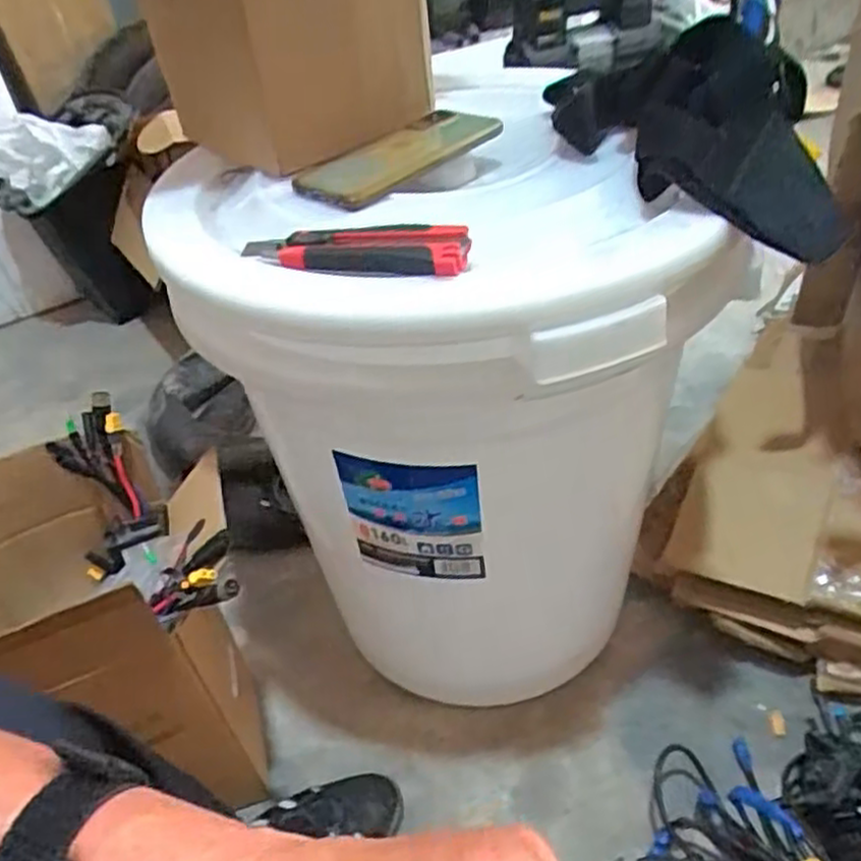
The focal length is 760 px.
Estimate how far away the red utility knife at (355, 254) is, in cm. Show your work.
Edges: (242, 250), (469, 250)
True size across the line of sight ~ 14.5 cm
Apparent size = 469 - 242 = 227 px
Depth = focal length * true size / apparent size = 760 * 14.5 / 227 = 48.5 cm
